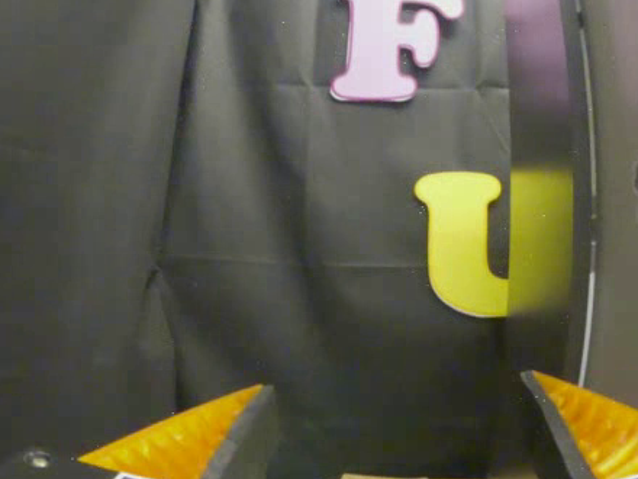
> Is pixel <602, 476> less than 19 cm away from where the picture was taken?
yes
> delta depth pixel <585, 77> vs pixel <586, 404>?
20.0 cm
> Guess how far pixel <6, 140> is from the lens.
51.9 cm
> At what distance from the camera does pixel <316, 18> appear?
90.0 cm
